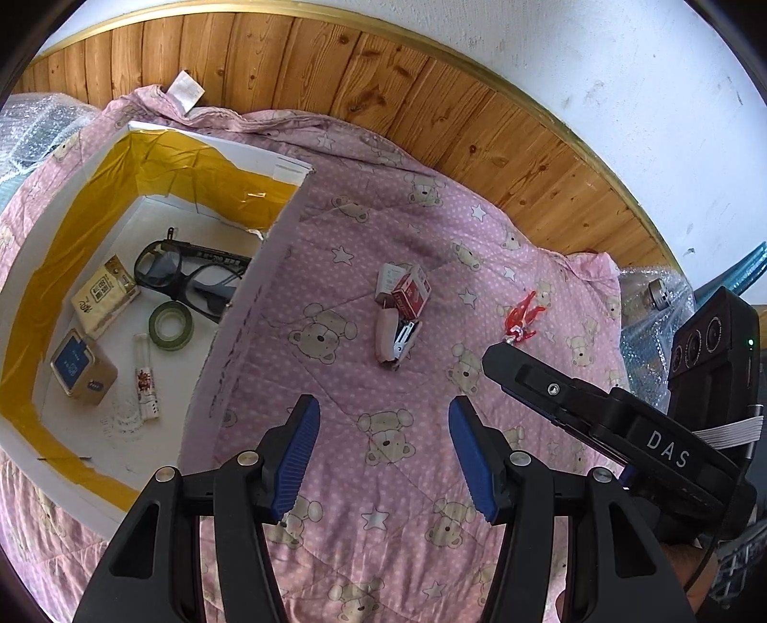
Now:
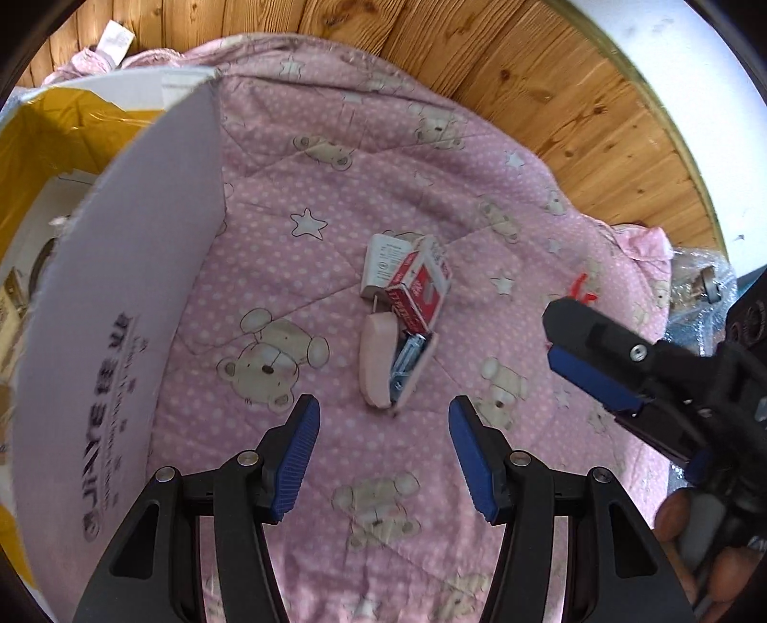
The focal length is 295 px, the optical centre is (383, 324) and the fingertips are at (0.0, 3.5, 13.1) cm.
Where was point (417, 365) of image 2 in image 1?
[409, 340]
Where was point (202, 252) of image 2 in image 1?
[277, 267]
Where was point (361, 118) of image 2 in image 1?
[373, 185]
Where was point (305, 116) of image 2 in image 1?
[335, 181]
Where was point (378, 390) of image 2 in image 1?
[387, 352]
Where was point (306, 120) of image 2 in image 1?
[336, 183]
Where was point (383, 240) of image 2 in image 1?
[389, 267]
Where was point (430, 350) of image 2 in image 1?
[417, 331]
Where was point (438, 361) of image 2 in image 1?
[423, 341]
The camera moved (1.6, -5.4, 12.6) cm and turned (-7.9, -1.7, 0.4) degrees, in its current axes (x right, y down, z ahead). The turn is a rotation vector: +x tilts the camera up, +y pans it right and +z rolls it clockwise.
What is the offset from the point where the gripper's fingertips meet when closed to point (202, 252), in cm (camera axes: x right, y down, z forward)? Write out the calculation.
Match in image 1: (277, 267)
Lens distortion: too large to triangulate
Estimated depth: about 16.3 cm
Right of the camera: about -11.9 cm
Down from the camera: about -4.7 cm
From the fingertips = (right, down, depth) - fingertips = (-11.9, -4.7, 16.3) - (0.0, 3.5, 13.1) = (-11.9, -8.2, 3.2) cm
Is that point where the fingertips would close? no
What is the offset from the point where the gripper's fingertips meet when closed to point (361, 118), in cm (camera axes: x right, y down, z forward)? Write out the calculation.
Match in image 1: (373, 185)
Lens distortion: too large to triangulate
Estimated depth: about 22.6 cm
Right of the camera: about -2.0 cm
Down from the camera: about -19.2 cm
From the fingertips = (right, down, depth) - fingertips = (-2.0, -19.2, 22.6) - (0.0, 3.5, 13.1) = (-2.0, -22.7, 9.5) cm
Is that point where the fingertips would close? no
